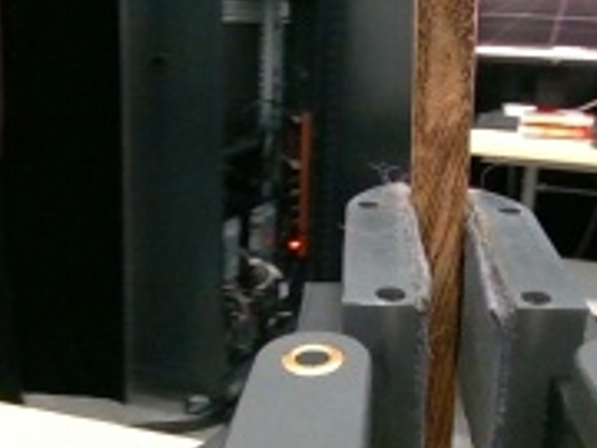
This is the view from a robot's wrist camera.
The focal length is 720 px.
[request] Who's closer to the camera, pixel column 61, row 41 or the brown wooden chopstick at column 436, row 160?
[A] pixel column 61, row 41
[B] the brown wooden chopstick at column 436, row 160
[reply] [B]
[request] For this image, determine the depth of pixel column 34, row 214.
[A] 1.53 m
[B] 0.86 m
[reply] [A]
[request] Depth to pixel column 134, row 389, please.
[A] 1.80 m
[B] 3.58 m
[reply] [A]
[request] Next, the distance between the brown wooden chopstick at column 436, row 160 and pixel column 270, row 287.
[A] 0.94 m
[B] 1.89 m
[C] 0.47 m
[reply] [B]
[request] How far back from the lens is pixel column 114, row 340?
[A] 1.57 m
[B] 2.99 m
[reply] [A]
